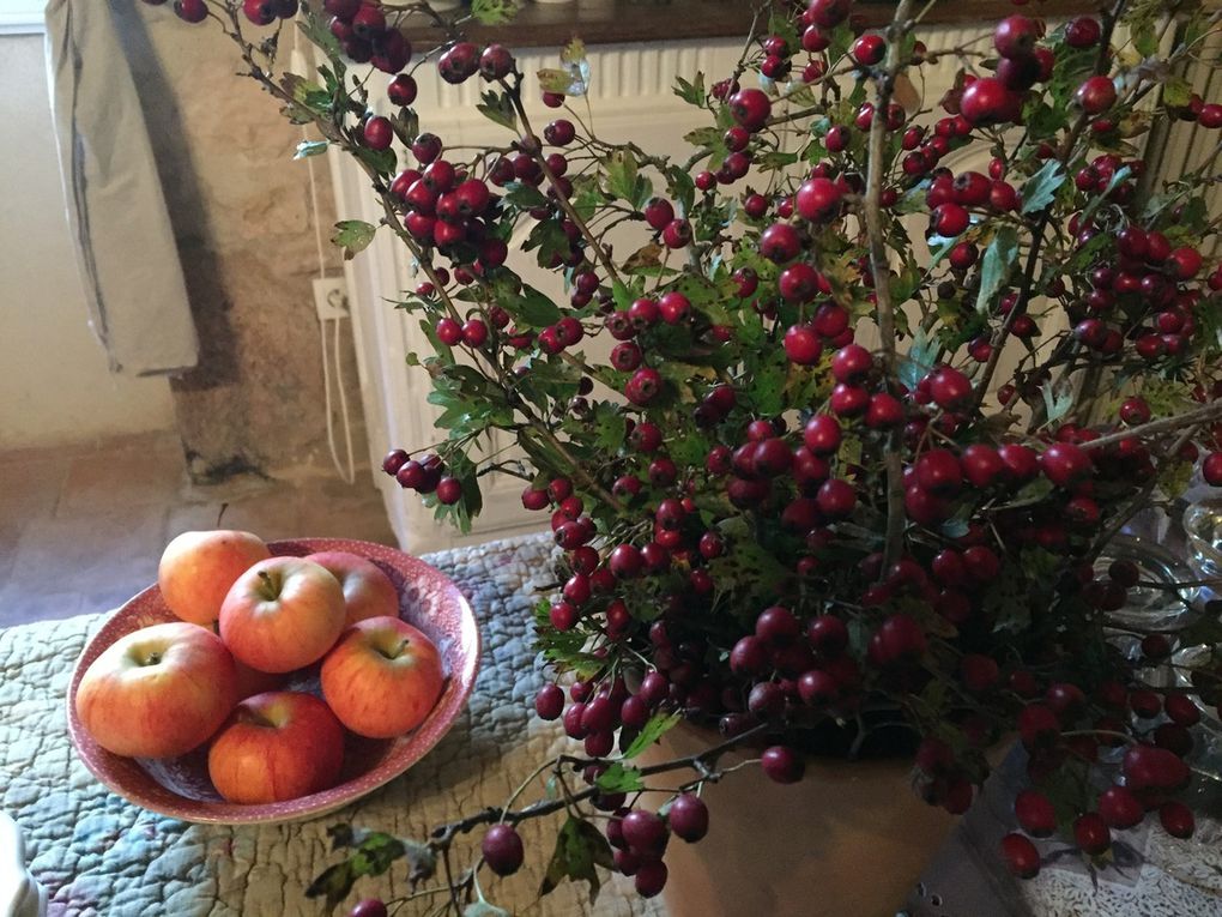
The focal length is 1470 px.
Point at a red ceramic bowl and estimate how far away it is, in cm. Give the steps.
Pixel: (361, 754)
Endpoints: (97, 777), (478, 629)
Size in the image = √((478 − 97)² + (777 − 629)²) = 409 px
Real size ≈ 22.1 cm
Depth = focal length × real size / size in the image = 1470 × 22.1 / 409 = 79.4 cm
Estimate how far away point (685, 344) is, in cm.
52.7
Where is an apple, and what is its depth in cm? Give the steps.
Pixel: (158, 691)
Endpoints: (80, 723), (233, 661)
Size in the image = √((233 − 80)² + (723 − 661)²) = 165 px
Real size ≈ 8.5 cm
Depth = focal length × real size / size in the image = 1470 × 8.5 / 165 = 75.7 cm
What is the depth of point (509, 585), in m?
0.931
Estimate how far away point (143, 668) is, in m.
0.762
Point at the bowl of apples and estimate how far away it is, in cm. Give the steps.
Pixel: (272, 677)
Endpoints: (71, 725), (478, 633)
Size in the image = √((478 − 71)² + (725 − 633)²) = 417 px
Real size ≈ 22.4 cm
Depth = focal length × real size / size in the image = 1470 × 22.4 / 417 = 79.0 cm
